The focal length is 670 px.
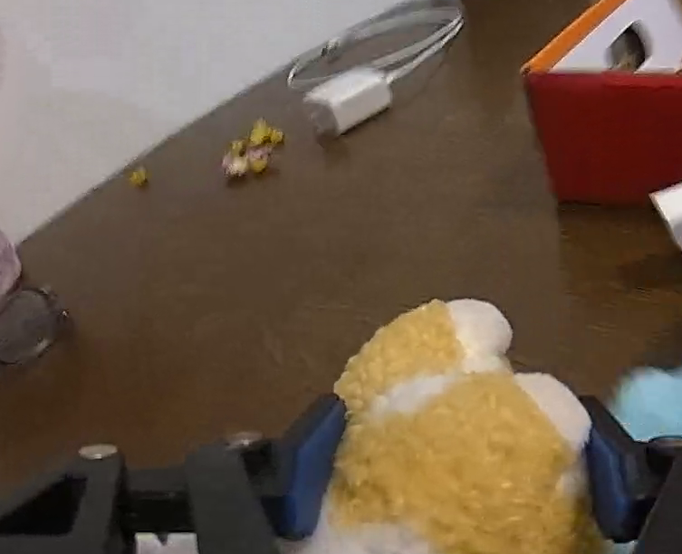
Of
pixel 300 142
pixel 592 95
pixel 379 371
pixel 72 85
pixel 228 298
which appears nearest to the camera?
pixel 379 371

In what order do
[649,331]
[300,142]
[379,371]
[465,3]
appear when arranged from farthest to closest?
1. [465,3]
2. [300,142]
3. [649,331]
4. [379,371]

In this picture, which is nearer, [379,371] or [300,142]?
[379,371]

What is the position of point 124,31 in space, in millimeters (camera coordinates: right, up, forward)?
(-221, 236, 612)

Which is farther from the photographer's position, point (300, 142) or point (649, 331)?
point (300, 142)

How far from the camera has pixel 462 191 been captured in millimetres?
362

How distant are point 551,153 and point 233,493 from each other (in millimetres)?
254

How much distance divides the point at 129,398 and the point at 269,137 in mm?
278

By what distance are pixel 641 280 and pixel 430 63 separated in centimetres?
37.5

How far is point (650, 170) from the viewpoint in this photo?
269 millimetres

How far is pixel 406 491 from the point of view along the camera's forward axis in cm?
10.9

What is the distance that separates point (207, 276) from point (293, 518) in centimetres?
30.3

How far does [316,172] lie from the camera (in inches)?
17.85

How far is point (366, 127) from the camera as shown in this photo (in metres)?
0.493

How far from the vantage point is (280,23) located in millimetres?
738

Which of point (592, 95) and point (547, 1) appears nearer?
point (592, 95)

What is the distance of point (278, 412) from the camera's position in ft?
0.884

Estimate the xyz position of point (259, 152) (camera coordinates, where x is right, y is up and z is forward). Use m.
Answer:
(-0.062, 0.092, 0.498)

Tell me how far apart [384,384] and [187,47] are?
2.020 ft

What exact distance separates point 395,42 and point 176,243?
367 mm

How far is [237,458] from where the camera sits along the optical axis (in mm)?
98

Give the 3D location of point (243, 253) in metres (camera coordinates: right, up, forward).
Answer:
(-0.058, 0.013, 0.394)

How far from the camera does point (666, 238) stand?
26.6cm
